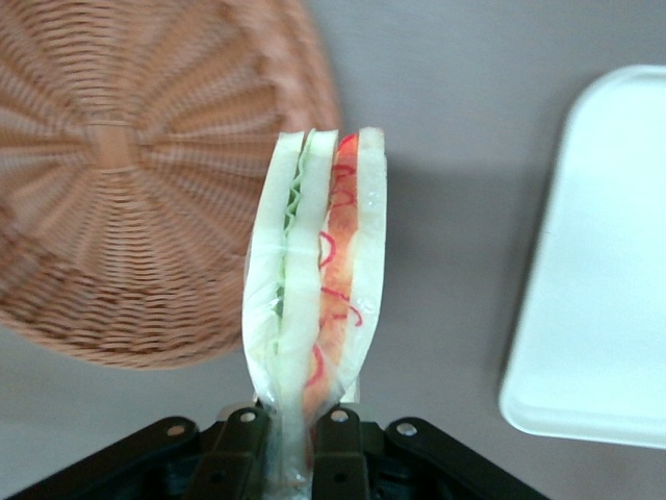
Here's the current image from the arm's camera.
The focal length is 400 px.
From this vantage point, how far off is the tray seen at (604, 270)? Give it in cm. Around 27.7cm.
Can you tell me which is farther away, the sandwich seen at (312, 282) or pixel (598, 460)? Pixel (598, 460), it's more distant.
Need depth of the basket seen at (125, 186) from the camera. Give it in cm. It's roughly 27.4cm from the lens.
Need depth of pixel (581, 423) from the camera. Give it in cm. Depth: 32.2cm.
Could you estimate how far pixel (517, 49) is from the camera? Give it in cm. I'd estimate 23.5cm.
